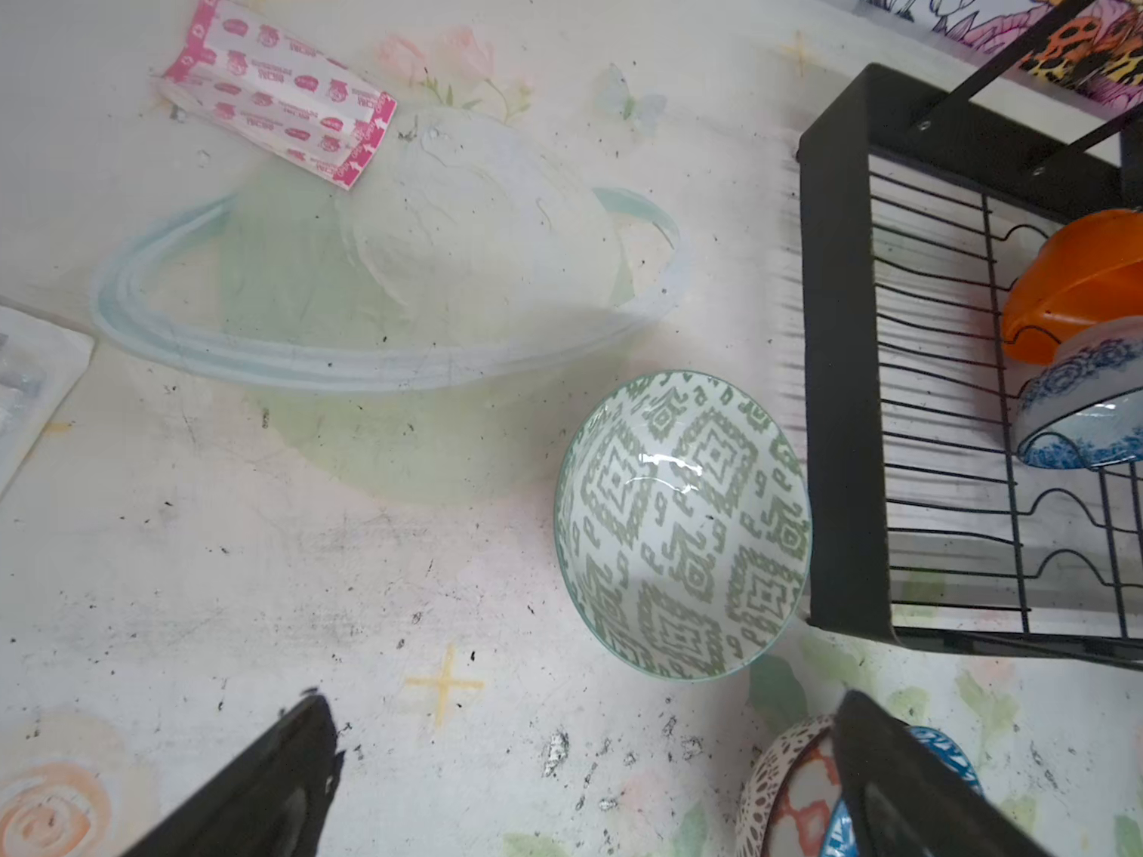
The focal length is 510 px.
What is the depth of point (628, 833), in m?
0.237
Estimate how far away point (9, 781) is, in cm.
17.7
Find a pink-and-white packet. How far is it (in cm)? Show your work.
Position in the image: (245, 77)
Endpoints: (253, 141), (305, 43)
Size in pixels = √((305 - 253)² + (141 - 43)²) = 111 px
Physical size ≈ 5.5 cm
Distance = focal length · physical size / size in pixels = 510 · 5.5 / 111 = 25.3 cm
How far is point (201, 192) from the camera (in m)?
0.225
